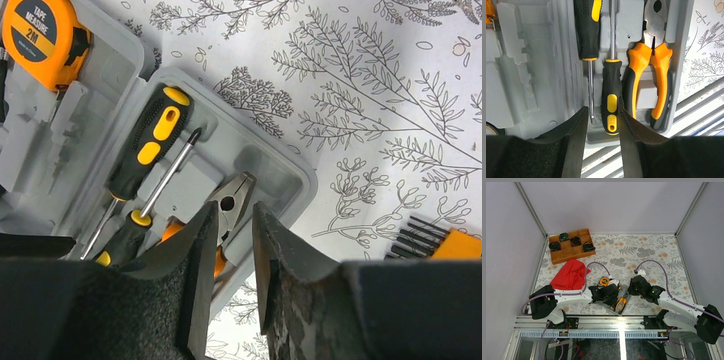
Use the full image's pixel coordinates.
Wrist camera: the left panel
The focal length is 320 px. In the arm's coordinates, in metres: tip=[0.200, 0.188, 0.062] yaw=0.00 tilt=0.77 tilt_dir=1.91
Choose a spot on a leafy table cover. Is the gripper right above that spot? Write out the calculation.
Leafy table cover: pixel (363, 94)
Where the gripper would land: (260, 188)
Error right in the image ≈ 0.057 m
Error up in the image ≈ 0.056 m
Image right, in the arm's axes = (cos(yaw), sin(yaw)) = (cos(0.00), sin(0.00)) = (1.000, 0.000)
Image up, in the arm's axes = (-sin(yaw), cos(yaw)) = (0.000, 1.000)
Move = error right × image right + error up × image up = 0.057 × (1.000, 0.000) + 0.056 × (0.000, 1.000) = (0.057, 0.056) m
New position = tip + move = (0.200, 0.188) + (0.057, 0.056) = (0.257, 0.244) m
Length of the move = √(0.057² + 0.056²) = 0.080 m
Lined up (within 0.02 m)? 0.080 ≥ 0.02, so no
